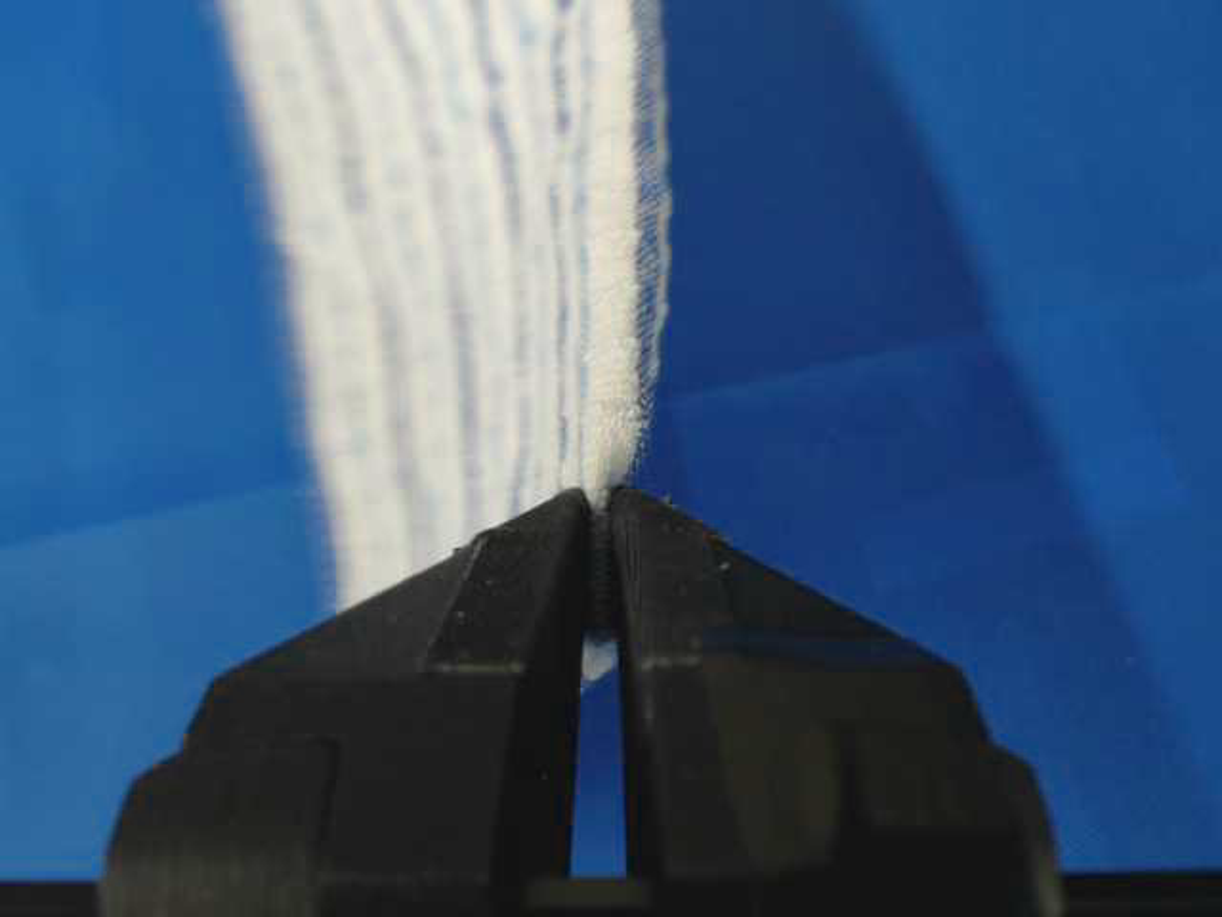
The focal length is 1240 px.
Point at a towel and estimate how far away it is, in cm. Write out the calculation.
Location: (480, 268)
Edge pixels: (288, 301), (665, 225)
Apparent span = √((665 - 288)² + (301 - 225)²) = 385 px
True span ≈ 9.7 cm
Distance = focal length × true span / apparent span = 1240 × 9.7 / 385 = 31.2 cm
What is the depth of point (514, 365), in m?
0.295
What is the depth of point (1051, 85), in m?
0.316
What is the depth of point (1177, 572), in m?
0.265
